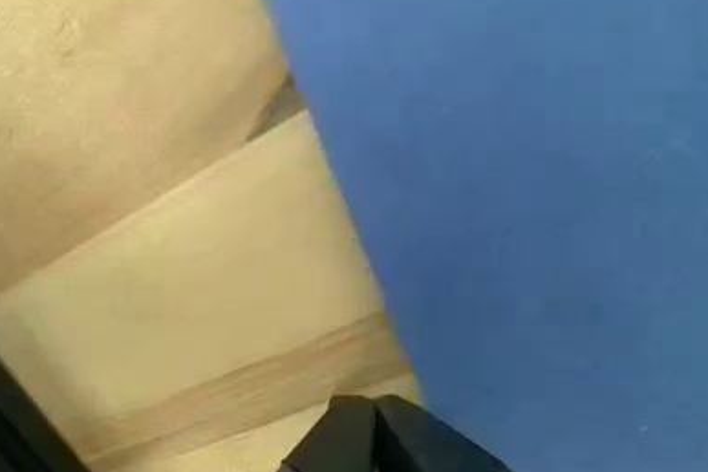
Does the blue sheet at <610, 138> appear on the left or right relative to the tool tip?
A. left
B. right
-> B
